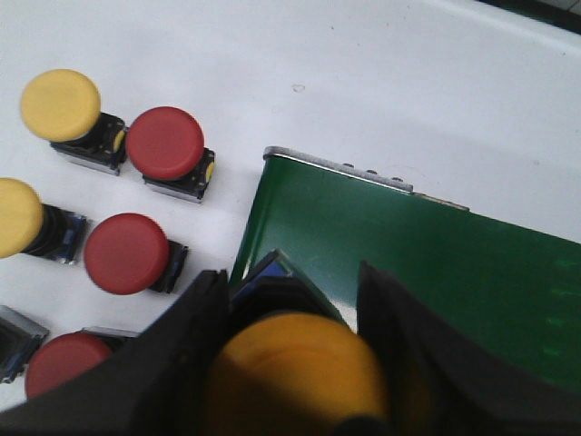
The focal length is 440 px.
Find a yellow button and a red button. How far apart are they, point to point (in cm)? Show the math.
Yellow button: pixel (61, 99), depth ≈ 22.3 cm
Red button: pixel (164, 143), depth ≈ 22.4 cm
Offset across the image ≈ 5.5 cm
Depth offset = 22.4 - 22.3 = 0.1 cm
Distance = √(offset across the image² + depth offset²) = √(5.5² + 0.1²) = 5.5 cm
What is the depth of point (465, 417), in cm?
6.7
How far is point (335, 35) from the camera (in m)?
0.333
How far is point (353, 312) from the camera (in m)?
0.221
